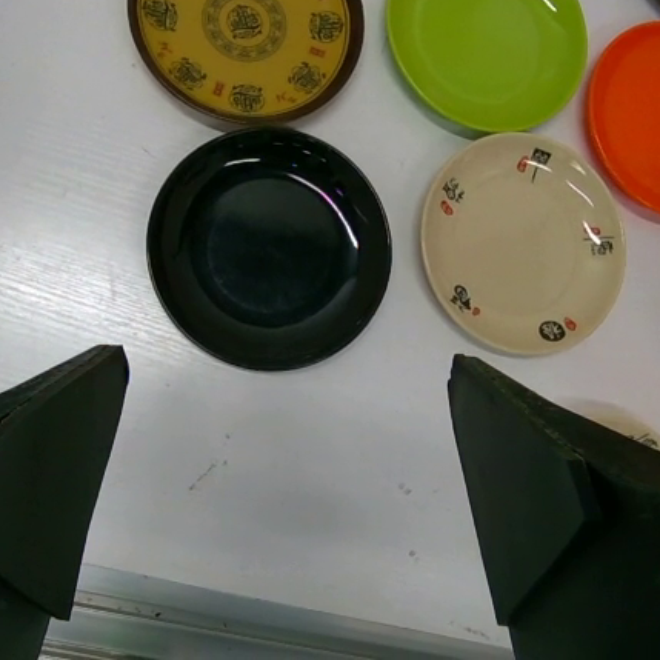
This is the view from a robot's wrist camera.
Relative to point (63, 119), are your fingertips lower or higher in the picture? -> In the picture, the fingertips appear lower than point (63, 119).
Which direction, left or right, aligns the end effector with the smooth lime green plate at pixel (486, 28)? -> To grasp the smooth lime green plate at pixel (486, 28), the jaws have to slide right.
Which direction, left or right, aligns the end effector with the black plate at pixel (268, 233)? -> To grasp the black plate at pixel (268, 233), the jaws have to slide left.
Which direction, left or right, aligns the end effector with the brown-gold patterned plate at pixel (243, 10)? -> To grasp the brown-gold patterned plate at pixel (243, 10), the jaws have to slide left.
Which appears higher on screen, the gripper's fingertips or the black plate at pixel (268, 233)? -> The black plate at pixel (268, 233) is higher in the photo.
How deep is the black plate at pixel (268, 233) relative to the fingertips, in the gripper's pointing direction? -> The fingertips would draw level with the black plate at pixel (268, 233) after a forward move of 18.9 cm.
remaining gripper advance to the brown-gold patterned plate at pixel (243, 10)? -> Counting only the direction the gripper points, the brown-gold patterned plate at pixel (243, 10) is ahead of the jaw tips by 31.3 cm.
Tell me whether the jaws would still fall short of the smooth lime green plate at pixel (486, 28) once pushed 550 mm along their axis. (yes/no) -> No.
